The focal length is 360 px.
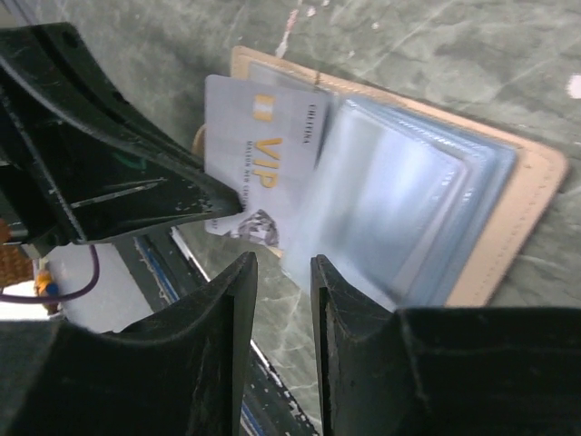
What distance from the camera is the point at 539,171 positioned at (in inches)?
4.52

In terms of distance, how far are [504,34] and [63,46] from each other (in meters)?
0.182

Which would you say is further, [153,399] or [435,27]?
[435,27]

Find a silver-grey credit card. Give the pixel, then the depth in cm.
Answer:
(259, 168), 17.4 cm

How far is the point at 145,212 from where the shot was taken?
185mm

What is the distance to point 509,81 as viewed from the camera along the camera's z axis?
4.58 inches

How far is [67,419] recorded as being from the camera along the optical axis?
0.106ft

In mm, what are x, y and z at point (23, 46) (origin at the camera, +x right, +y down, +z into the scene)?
(-112, -69, 145)

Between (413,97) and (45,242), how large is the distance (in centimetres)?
18.1

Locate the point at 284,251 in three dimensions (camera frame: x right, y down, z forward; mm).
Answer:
(-7, 19, 194)

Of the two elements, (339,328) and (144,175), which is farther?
(144,175)

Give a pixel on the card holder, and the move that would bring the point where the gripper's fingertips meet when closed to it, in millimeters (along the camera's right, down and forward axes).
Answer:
(427, 199), offset (51, -23, -18)

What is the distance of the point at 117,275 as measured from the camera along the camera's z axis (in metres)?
0.416

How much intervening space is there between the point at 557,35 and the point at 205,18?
184mm

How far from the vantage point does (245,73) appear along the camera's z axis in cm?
19.4

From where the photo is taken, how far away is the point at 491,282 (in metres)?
0.132

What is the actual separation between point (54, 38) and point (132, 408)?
178 millimetres

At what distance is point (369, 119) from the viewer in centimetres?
14.1

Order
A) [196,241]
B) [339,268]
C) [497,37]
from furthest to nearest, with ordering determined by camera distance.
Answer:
[196,241] → [339,268] → [497,37]
